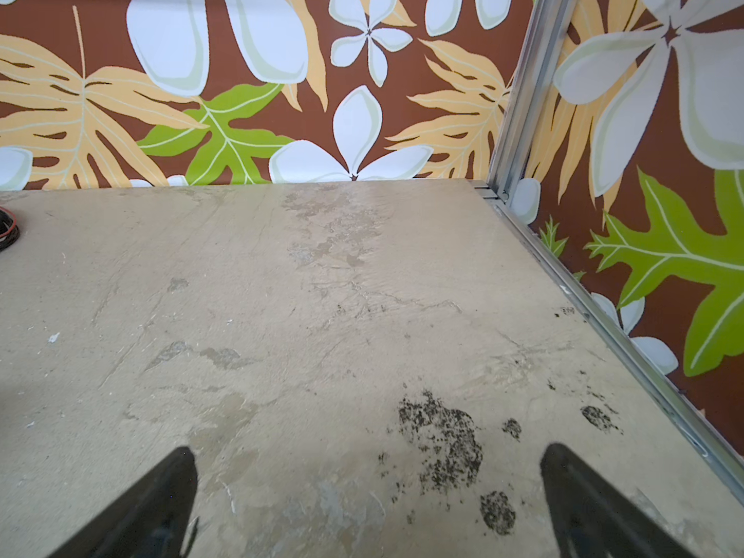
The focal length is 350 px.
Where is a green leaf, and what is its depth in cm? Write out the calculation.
Location: (231, 147)
Opposite edges: (143, 138), (272, 132)
Size in pixels = √((272 - 143)² + (138 - 132)²) = 129 px
Real size ≈ 15.6 cm
Depth = focal length · real size / size in pixels = 350 · 15.6 / 129 = 42.3 cm
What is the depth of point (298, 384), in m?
0.231
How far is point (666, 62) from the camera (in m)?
0.297
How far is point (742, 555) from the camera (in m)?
0.173
